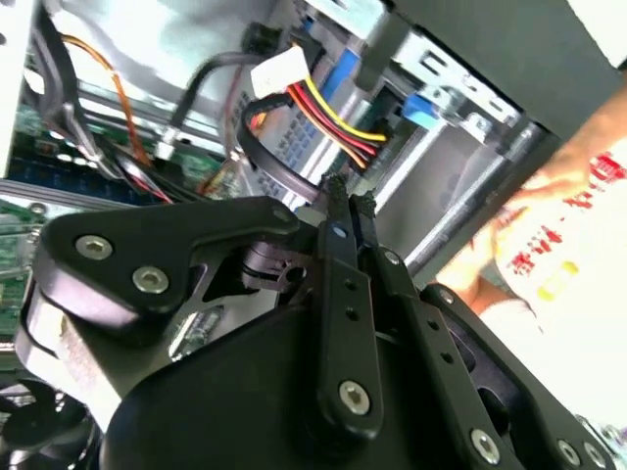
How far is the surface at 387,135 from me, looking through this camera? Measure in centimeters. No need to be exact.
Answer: The surface at 387,135 sits about 17 cm away.
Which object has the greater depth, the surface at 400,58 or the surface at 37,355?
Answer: The surface at 400,58 is more distant.
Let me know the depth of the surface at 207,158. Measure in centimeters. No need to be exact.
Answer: Close to 31 cm.
